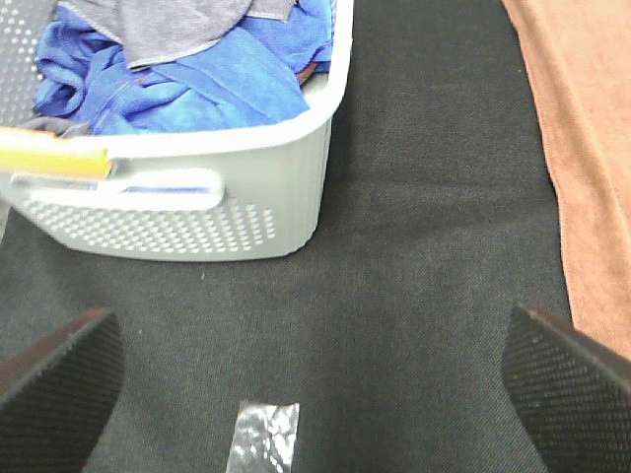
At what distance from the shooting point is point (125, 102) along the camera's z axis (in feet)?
1.34

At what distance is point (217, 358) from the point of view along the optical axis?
0.38 meters

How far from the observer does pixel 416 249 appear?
0.42 meters

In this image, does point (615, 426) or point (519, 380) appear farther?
point (519, 380)

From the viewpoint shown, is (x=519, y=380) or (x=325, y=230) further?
(x=325, y=230)

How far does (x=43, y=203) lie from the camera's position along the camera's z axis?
31.3 centimetres

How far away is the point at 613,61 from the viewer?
1.689ft

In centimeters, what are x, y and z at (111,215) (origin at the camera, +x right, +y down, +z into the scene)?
(-13.4, 0.0, 32.6)

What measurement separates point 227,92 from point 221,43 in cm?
6.2

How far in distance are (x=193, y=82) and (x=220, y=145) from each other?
0.666 ft

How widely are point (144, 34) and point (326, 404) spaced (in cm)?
35.5

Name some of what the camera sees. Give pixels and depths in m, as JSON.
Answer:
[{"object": "gray cloth", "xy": [169, 24], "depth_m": 0.449}, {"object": "basket", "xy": [198, 211], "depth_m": 0.318}]

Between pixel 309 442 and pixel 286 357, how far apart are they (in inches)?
2.47

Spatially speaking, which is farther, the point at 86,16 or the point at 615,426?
the point at 86,16

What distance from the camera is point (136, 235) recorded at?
0.36m

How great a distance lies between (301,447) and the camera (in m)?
0.35

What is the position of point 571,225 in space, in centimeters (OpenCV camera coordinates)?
(22.7, 0.9, 43.2)

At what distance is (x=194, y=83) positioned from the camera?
0.42 meters
